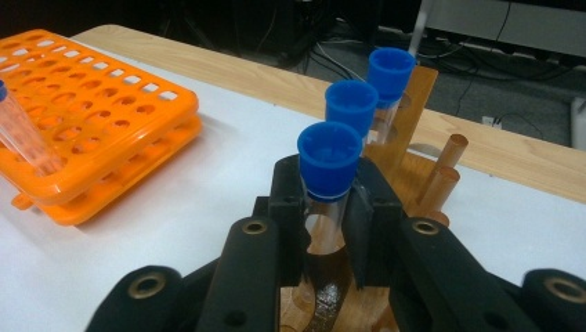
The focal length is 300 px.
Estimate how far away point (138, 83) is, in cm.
24.6
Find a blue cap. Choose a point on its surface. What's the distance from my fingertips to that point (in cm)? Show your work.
Where the fingertips would meet: at (316, 183), depth: about 11.2 cm
Blue cap: at (350, 94), depth: about 7.8 cm
Ahead = object depth - fingertip depth = 7.8 - 11.2 = -3.4 cm
Right of the fingertips: about 0.6 cm
Down from the fingertips: about -2.5 cm
Distance = sqrt(ahead^2 + right^2 + down^2) = sqrt((-3.4)^2 + 0.6^2 + (-2.5)^2) = 4.3 cm
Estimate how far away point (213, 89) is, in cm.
32.5
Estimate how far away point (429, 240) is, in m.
0.07
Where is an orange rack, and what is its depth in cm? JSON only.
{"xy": [112, 115], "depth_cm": 21.5}
